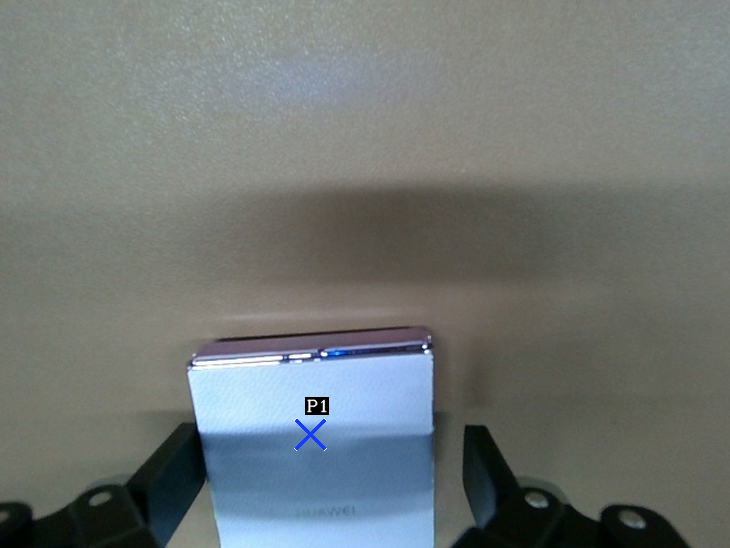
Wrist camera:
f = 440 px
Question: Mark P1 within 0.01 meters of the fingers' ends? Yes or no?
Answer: No.

